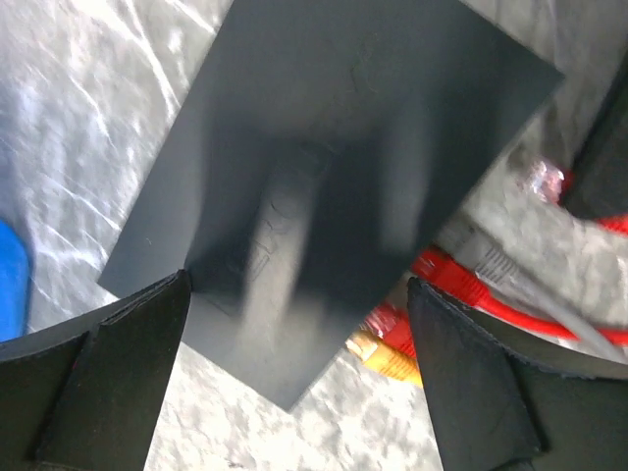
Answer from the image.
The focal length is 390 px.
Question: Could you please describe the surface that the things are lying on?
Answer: A grey and white marbled surface

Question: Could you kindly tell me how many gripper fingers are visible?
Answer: Two

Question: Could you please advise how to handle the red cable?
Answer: Gently, without bending it sharply

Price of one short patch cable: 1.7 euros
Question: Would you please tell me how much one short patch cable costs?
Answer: One short patch cable costs 1.7 euros.

Question: Report the depth value at the surface at column 467, row 41.
Answer: 0.114 m.

Question: Range to the spot seen at column 334, row 147?
Answer: 0.129 m.

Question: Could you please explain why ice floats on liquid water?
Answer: Ice floats because it is less dense than liquid water.

Question: How far off is the surface at column 338, row 94 from whoever took this picture?
Answer: 0.124 m.

